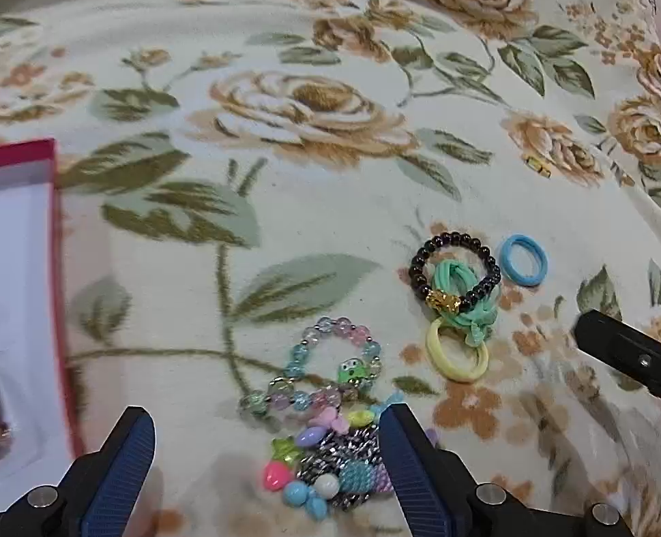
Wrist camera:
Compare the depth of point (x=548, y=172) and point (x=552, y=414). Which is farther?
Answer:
point (x=548, y=172)
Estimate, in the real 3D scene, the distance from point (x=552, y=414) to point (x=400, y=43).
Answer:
around 15.3 inches
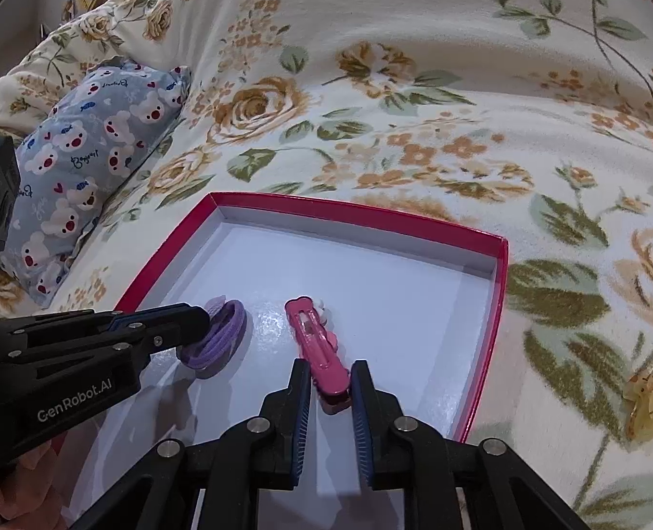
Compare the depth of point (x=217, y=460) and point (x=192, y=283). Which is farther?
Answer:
point (x=192, y=283)
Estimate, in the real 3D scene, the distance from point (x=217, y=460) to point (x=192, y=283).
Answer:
around 6.4 inches
